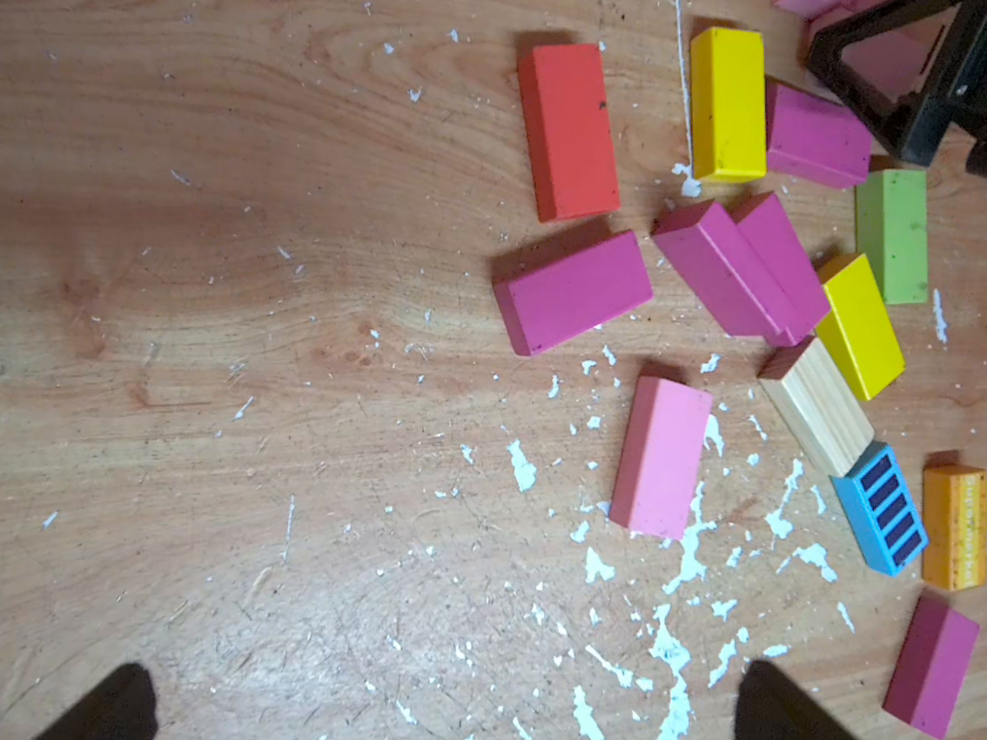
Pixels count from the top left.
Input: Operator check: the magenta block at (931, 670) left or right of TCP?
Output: Right, as far as I can tell.
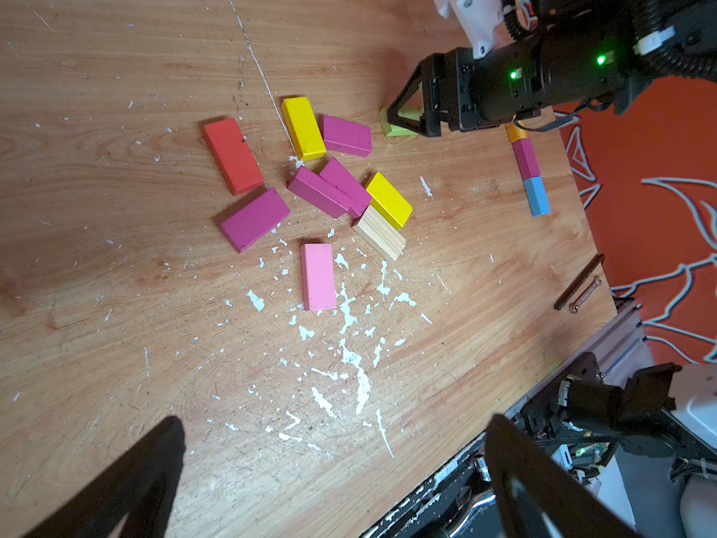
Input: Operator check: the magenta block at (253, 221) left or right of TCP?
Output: Left, as far as I can tell.
